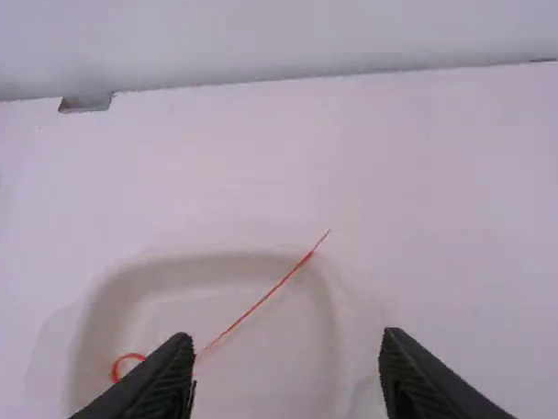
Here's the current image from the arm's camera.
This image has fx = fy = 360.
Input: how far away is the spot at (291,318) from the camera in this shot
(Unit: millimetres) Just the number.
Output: 281
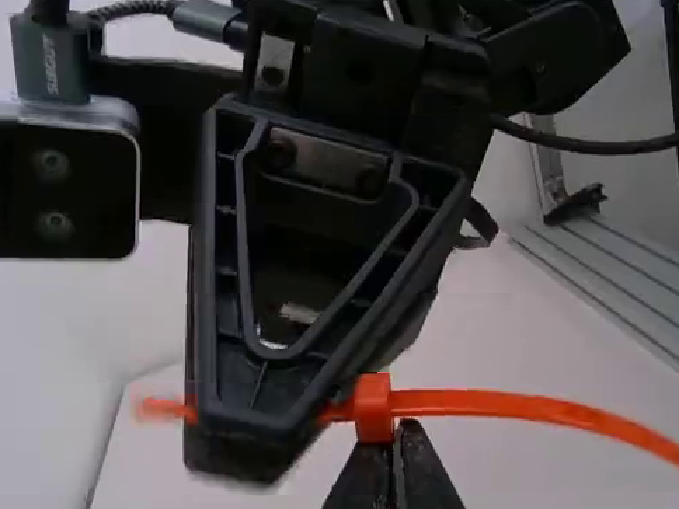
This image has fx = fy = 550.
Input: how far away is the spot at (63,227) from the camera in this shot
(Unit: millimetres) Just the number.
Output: 154
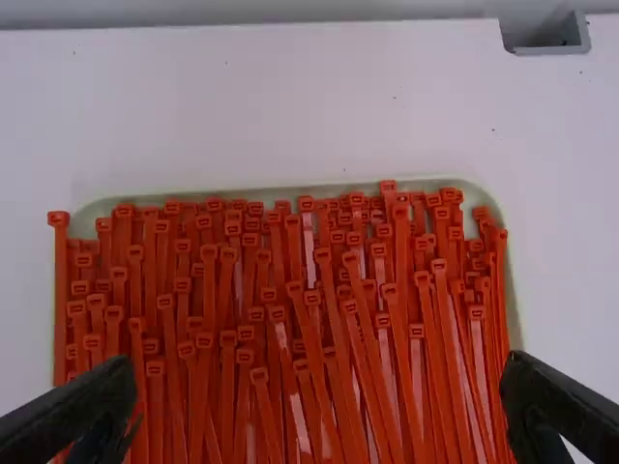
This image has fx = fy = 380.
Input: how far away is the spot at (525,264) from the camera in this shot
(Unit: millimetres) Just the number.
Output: 240
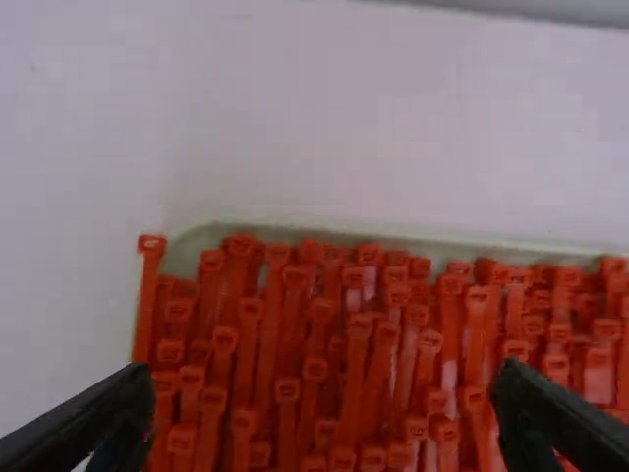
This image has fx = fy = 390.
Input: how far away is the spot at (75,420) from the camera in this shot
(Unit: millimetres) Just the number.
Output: 66
